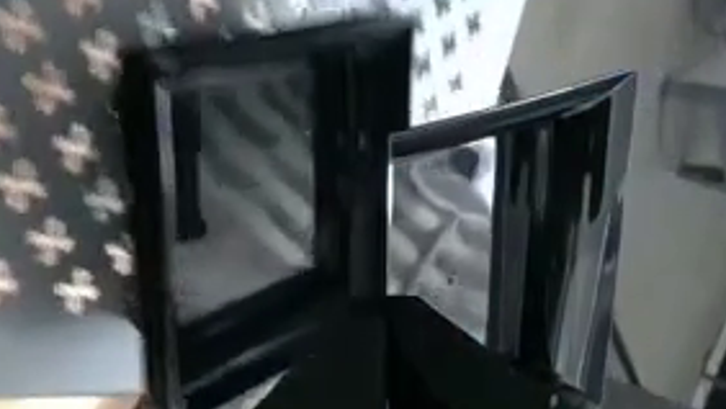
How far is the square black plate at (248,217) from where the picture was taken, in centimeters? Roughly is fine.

It's roughly 16 centimeters from the lens.

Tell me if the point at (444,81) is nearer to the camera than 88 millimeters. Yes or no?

No.

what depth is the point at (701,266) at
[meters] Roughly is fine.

3.60 meters.

